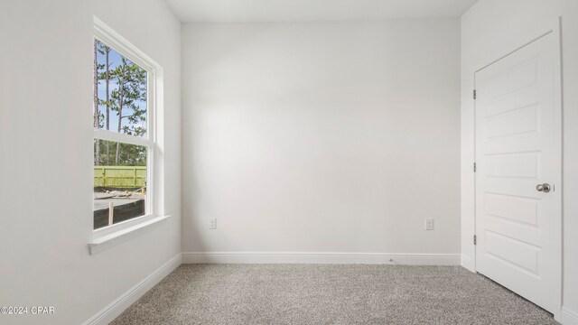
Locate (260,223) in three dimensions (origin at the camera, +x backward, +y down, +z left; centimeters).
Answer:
(-290, 66, 31)

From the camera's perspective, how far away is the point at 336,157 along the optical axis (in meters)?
2.87

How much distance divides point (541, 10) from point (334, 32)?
166 centimetres

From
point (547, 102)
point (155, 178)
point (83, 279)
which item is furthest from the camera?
point (155, 178)

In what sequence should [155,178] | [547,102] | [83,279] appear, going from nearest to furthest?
[83,279] → [547,102] → [155,178]

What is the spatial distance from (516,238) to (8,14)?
3.45 m

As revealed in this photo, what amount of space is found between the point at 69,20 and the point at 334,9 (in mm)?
2178

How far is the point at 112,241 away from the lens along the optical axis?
1759 mm

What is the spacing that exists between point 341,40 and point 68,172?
2.65m

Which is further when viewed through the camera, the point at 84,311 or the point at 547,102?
the point at 547,102

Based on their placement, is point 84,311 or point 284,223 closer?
point 84,311

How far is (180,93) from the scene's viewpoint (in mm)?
2895

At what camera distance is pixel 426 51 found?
2.82 m

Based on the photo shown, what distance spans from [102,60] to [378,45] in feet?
8.29

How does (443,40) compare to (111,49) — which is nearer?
(111,49)

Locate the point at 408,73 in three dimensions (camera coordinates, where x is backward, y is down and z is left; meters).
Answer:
(-2.83, -0.94, -1.27)

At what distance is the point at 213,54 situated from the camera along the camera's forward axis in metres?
2.91

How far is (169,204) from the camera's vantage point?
8.69 ft

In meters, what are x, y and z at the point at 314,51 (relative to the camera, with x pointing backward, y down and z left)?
(-2.88, -1.20, -0.28)

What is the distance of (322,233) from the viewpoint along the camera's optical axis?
2.88 m

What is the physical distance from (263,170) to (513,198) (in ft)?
7.33

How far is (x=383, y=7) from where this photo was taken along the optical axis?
2639 millimetres

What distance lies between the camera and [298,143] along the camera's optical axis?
113 inches
